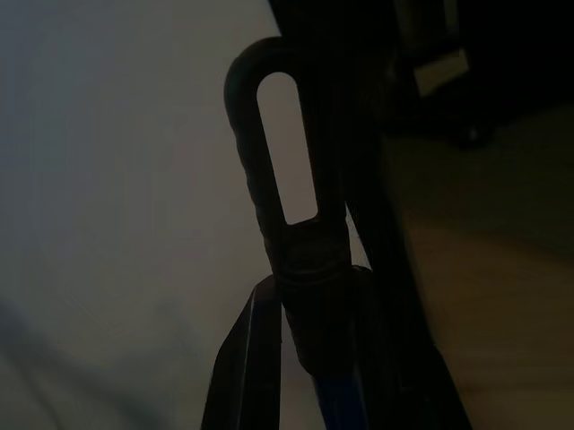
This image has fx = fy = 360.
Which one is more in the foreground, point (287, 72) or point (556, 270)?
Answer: Point (287, 72)
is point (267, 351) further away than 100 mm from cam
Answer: Nope
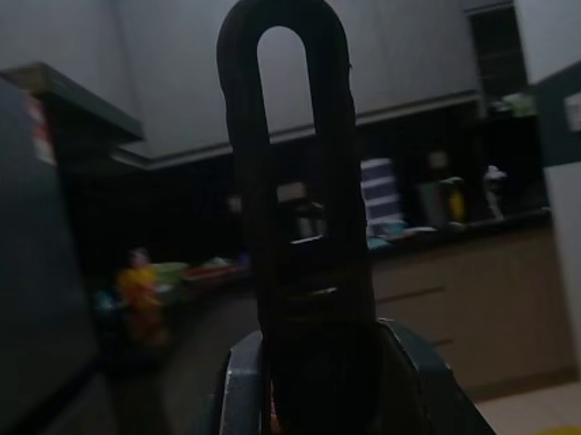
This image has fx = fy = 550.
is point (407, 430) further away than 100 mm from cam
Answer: Nope
